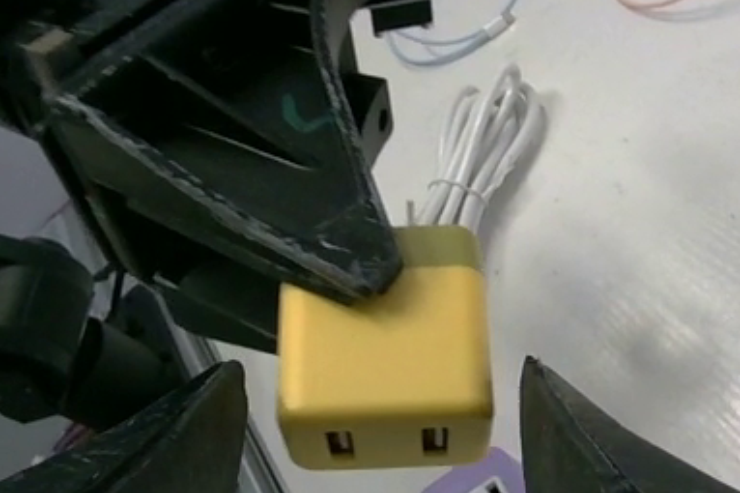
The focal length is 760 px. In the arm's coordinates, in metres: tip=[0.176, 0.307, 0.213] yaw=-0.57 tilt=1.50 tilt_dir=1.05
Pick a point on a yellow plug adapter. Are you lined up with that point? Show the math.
Yellow plug adapter: pixel (383, 377)
Going straight down, the gripper lands at: (378, 382)
Error right in the picture ≈ 0.008 m
Error up in the picture ≈ -0.005 m
Picture right, in the arm's axes = (cos(yaw), sin(yaw)) = (cos(-0.57), sin(-0.57)) = (0.842, -0.540)
Picture up, in the arm's axes = (-sin(yaw), cos(yaw)) = (0.540, 0.842)
Move = error right × picture right + error up × picture up = 0.008 × (0.842, -0.540) + (-0.005) × (0.540, 0.842) = (0.004, -0.009) m
New position = tip + move = (0.176, 0.307) + (0.004, -0.009) = (0.180, 0.298) m
Length of the move = √(0.004² + (-0.009)²) = 0.010 m
Lined up (within 0.02 m)? 0.010 < 0.02, so yes
